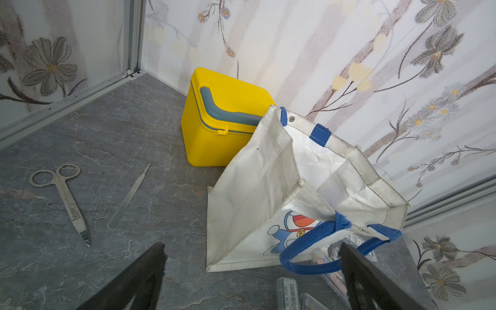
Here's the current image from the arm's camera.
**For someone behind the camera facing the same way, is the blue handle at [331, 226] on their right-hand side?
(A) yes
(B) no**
A

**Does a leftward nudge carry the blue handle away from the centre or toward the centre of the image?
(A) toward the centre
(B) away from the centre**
A

